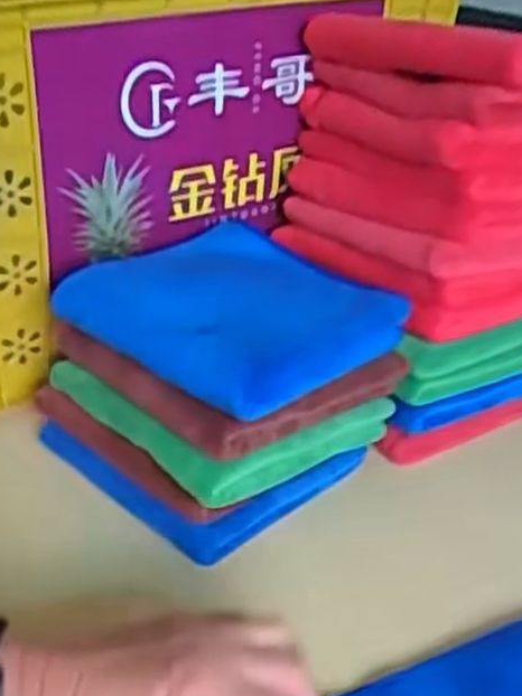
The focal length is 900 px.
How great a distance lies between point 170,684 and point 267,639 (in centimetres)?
5.7

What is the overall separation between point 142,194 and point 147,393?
0.188 meters

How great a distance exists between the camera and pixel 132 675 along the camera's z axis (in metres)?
0.393

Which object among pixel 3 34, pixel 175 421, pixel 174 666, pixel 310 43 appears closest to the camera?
pixel 174 666

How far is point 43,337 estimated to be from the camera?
68.9 cm

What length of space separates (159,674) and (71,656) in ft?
0.142

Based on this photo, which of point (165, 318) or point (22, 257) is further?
point (22, 257)

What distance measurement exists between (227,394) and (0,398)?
0.270 meters

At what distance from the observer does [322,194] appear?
28.37 inches

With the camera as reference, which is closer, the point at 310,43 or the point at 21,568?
the point at 21,568

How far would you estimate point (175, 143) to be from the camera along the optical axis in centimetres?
67.7

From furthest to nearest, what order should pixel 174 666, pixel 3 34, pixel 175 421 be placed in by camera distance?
pixel 3 34 → pixel 175 421 → pixel 174 666

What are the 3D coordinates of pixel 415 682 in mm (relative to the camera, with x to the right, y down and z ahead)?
(84, 182, 475)

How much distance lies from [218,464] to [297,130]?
0.341m

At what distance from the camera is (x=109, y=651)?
1.326ft

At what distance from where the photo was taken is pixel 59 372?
0.625 meters

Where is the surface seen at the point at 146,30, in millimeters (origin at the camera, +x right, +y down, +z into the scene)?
(-80, -220, 647)

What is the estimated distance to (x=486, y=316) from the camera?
654 mm

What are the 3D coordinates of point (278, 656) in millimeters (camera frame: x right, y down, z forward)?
(8, 147, 417)

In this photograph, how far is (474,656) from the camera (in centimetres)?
48.6

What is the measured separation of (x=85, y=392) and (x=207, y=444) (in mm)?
125

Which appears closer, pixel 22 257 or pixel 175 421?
pixel 175 421

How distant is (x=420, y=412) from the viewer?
2.121ft
